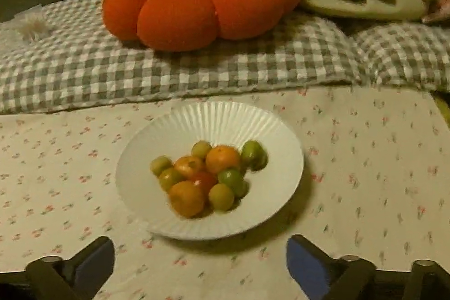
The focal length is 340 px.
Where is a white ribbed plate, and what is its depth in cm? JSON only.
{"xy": [219, 122], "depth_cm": 44.6}
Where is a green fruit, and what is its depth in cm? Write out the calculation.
Location: (222, 195)
Endpoints: (214, 185), (228, 209)
Apparent size = √((228 - 214)² + (209 - 185)²) = 28 px
True size ≈ 2.9 cm
Depth = focal length · true size / apparent size = 340 · 2.9 / 28 = 35.2 cm
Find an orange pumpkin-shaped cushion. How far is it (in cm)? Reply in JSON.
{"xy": [181, 4], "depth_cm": 48.2}
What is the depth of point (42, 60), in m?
0.589
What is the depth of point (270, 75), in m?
0.509
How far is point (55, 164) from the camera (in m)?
0.477
